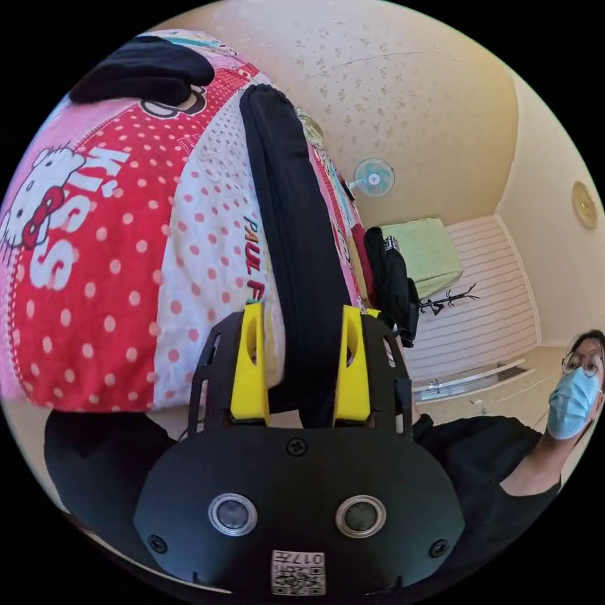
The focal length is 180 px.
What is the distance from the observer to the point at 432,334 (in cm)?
223.1

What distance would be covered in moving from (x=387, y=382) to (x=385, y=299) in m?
0.63

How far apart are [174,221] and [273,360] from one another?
0.17 metres

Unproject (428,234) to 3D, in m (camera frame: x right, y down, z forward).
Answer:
(1.752, -1.045, 2.019)

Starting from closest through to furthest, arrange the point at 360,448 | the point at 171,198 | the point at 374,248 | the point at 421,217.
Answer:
the point at 360,448
the point at 171,198
the point at 374,248
the point at 421,217

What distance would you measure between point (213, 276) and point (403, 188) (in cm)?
231.2

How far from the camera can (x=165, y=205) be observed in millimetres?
99

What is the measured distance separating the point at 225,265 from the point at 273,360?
0.12 metres

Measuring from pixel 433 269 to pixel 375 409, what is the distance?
264.7cm

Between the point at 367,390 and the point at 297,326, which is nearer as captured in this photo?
the point at 367,390

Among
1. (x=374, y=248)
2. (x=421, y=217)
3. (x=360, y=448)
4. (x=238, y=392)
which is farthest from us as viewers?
(x=421, y=217)

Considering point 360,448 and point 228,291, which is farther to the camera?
point 228,291

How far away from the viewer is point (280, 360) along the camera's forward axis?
0.706ft

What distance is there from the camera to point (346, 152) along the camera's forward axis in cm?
118.3

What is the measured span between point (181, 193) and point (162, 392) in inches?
6.51

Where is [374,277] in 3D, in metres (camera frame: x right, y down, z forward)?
(0.271, -0.122, 0.657)

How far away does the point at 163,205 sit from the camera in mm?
97

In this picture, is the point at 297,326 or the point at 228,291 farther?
the point at 297,326

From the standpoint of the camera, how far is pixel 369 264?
680mm

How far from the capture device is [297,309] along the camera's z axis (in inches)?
9.51

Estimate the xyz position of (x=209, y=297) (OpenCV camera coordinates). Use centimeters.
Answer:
(-7.7, -1.0, 13.2)

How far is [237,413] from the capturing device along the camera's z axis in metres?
0.06

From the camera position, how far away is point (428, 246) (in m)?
2.02
